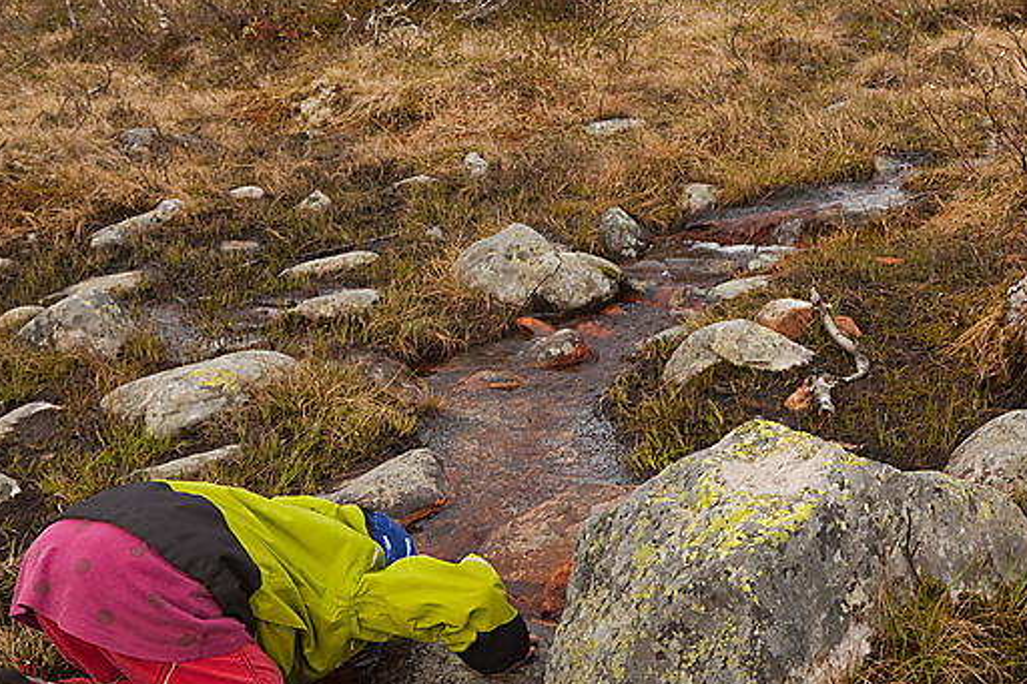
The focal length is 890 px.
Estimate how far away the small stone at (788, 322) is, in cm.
570.7
